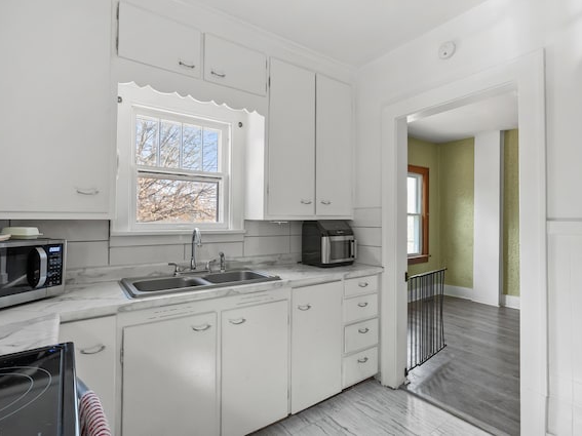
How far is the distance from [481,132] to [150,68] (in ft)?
15.8

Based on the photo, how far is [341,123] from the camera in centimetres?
269

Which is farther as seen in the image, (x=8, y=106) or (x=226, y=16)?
(x=226, y=16)

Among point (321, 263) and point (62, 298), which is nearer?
point (62, 298)

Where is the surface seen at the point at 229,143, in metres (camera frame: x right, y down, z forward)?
(-0.50, -0.60, 2.48)

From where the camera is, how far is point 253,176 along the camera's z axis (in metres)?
2.42

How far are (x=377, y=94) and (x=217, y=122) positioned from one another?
1.35 m

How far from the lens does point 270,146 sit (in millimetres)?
2293

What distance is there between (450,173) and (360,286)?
387 centimetres

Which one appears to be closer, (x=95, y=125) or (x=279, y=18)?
(x=95, y=125)

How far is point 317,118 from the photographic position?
2.53 meters

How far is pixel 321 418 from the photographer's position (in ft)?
6.76

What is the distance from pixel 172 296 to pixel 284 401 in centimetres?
105

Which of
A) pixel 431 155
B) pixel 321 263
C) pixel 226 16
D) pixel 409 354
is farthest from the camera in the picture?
pixel 431 155

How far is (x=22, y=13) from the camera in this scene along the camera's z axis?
141cm

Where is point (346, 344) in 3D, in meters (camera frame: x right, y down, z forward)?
(0.41, 0.94, 2.33)

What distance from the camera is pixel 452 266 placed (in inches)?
209

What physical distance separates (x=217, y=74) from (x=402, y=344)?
7.98 feet

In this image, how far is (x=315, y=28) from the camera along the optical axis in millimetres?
2188

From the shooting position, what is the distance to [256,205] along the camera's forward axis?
7.73ft

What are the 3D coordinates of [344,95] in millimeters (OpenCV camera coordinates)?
(462, -1064, 2710)

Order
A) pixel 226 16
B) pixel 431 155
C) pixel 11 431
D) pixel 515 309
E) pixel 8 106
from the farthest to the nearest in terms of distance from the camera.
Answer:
pixel 431 155 → pixel 515 309 → pixel 226 16 → pixel 8 106 → pixel 11 431

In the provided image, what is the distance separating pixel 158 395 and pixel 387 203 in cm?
199
